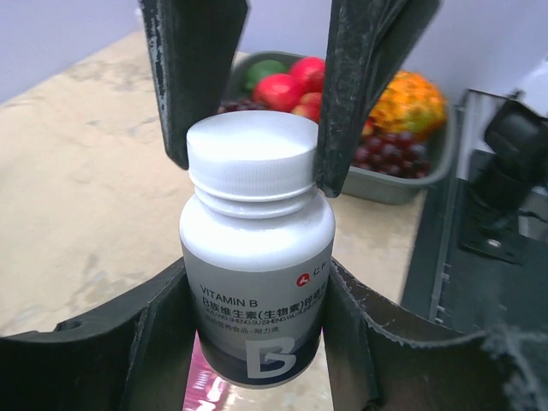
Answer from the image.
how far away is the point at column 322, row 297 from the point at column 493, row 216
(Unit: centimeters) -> ~40.4 centimeters
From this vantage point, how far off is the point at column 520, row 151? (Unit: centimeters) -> ~34.4 centimeters
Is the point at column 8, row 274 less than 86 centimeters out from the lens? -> Yes
